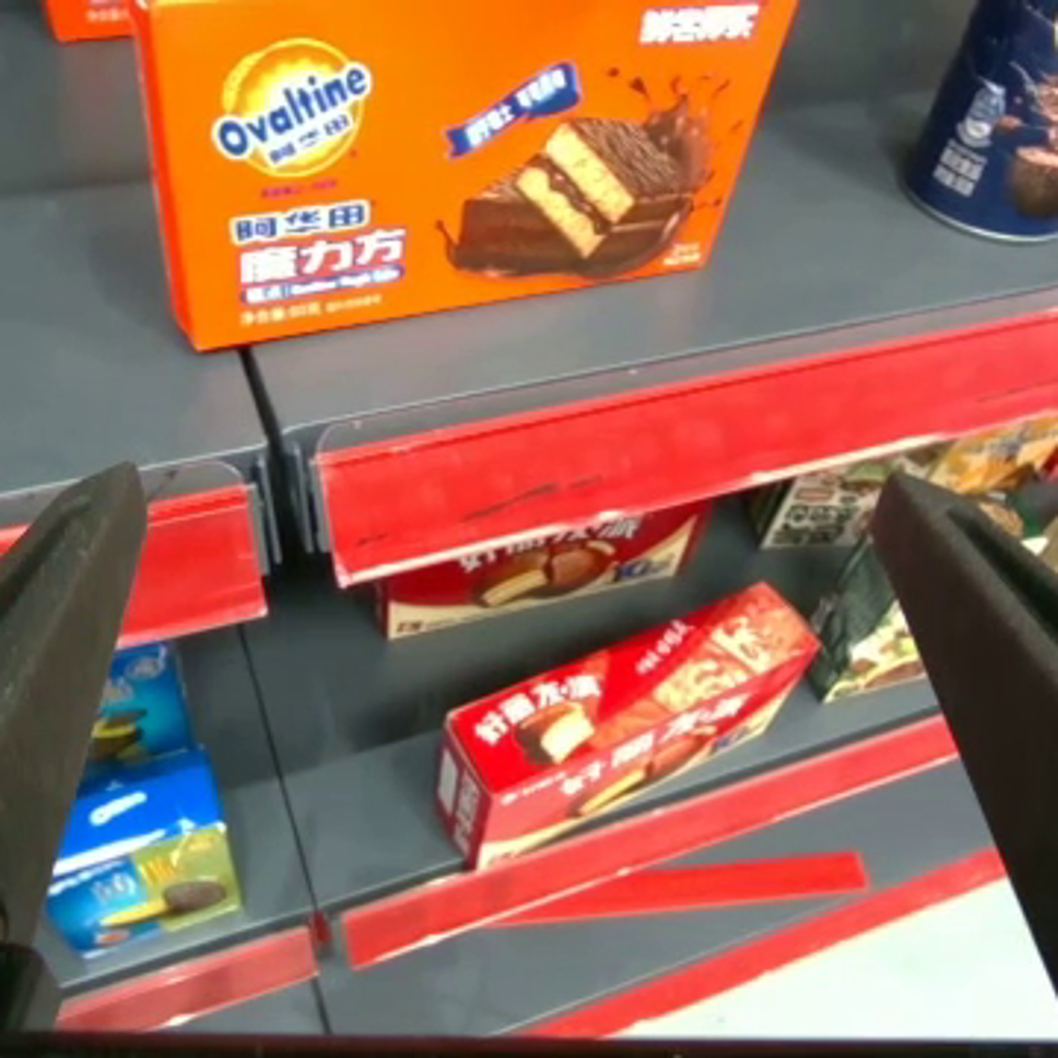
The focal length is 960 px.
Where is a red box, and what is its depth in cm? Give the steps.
Position in the image: (601, 730)
Opposite edges: (438, 801), (816, 645)
Size in the image = √((816 − 438)² + (801 − 645)²) = 409 px
Actual size ≈ 24.6 cm
Depth = focal length × actual size / size in the image = 960 × 24.6 / 409 = 57.7 cm
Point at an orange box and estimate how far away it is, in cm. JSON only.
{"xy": [430, 157], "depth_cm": 25.2}
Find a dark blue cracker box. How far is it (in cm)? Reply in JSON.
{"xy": [142, 883], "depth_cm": 49.3}
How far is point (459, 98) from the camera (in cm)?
24.2
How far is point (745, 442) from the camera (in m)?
0.298
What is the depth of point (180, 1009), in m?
0.561
